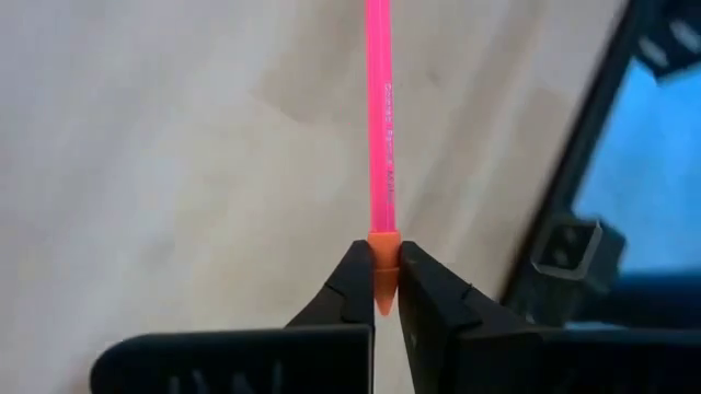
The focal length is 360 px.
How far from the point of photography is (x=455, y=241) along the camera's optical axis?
0.270 m

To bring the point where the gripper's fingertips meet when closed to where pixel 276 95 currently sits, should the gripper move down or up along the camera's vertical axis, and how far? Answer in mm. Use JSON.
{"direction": "up", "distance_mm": 93}

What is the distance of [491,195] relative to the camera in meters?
0.280

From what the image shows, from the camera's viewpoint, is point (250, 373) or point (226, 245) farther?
point (226, 245)

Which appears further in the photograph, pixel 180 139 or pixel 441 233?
pixel 441 233

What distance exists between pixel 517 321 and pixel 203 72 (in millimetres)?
244

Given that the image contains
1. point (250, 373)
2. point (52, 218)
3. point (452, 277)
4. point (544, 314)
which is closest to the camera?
point (250, 373)

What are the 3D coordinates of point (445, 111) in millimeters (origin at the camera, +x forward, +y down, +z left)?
(276, -70, -71)

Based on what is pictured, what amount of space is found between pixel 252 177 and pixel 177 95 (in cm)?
7.2

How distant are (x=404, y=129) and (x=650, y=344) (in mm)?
242

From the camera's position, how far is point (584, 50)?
1.024 ft

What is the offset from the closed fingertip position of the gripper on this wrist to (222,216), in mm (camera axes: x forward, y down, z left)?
(124, -9, 96)

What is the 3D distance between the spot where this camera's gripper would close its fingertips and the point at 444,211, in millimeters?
171

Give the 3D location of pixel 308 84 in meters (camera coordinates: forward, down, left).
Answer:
(0.253, -0.083, 0.032)

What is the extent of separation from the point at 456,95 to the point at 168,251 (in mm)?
236

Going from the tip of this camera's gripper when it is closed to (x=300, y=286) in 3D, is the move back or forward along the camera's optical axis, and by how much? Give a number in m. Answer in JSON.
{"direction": "forward", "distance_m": 0.132}

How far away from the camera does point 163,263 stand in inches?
8.80

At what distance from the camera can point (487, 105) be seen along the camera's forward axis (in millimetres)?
285

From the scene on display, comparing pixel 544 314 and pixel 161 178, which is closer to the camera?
pixel 161 178

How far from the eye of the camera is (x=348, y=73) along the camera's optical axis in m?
0.260

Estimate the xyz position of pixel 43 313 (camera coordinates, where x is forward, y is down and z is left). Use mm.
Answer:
(207, 67, 183)

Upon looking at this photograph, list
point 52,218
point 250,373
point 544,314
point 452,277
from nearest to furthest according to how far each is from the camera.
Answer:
point 250,373 < point 452,277 < point 52,218 < point 544,314

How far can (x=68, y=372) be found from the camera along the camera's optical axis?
208 millimetres

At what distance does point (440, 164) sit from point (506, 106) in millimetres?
79

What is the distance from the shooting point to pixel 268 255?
23.8 centimetres

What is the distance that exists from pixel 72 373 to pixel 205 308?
0.081m

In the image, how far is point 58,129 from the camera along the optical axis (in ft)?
0.709
